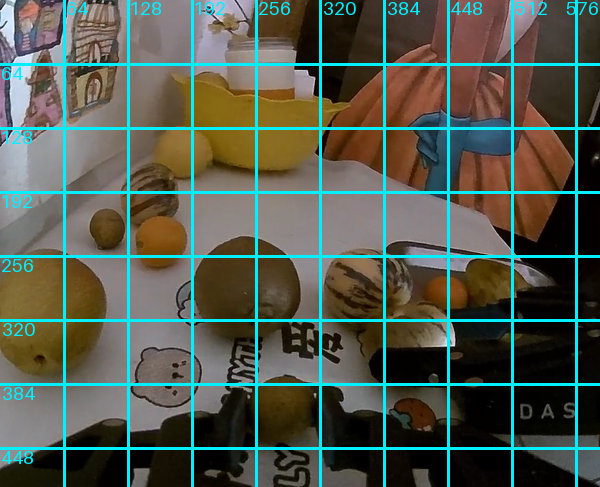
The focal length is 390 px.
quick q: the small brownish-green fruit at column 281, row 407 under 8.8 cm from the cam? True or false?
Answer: false
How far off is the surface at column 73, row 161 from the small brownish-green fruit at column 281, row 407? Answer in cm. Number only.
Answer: 24.1
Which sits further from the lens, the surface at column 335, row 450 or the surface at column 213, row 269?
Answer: surface at column 213, row 269
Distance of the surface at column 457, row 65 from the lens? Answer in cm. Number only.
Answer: 71.8
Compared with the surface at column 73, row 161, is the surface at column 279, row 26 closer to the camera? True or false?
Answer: false
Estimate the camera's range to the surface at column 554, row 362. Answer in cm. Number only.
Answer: 11.1
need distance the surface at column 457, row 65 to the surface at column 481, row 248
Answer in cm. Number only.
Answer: 48.8
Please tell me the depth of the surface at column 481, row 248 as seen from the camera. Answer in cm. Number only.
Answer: 44.3
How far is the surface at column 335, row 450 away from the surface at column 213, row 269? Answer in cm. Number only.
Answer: 11.4
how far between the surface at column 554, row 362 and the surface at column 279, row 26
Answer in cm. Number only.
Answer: 55.3
